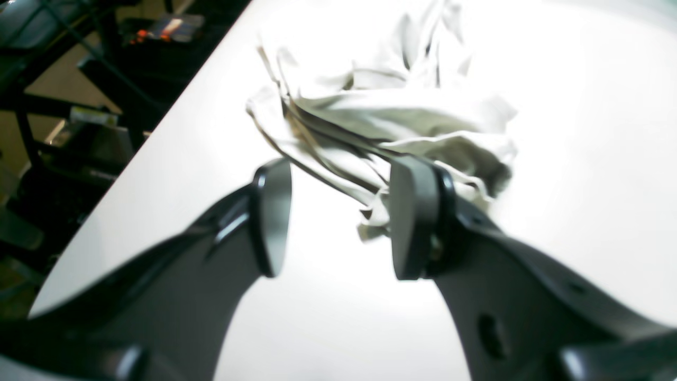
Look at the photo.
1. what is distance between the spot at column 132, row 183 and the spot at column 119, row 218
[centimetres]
4
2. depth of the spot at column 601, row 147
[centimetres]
29
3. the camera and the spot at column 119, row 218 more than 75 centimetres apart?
No
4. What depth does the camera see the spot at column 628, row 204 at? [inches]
10
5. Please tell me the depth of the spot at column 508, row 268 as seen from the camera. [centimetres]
6
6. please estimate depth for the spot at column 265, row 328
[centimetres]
24
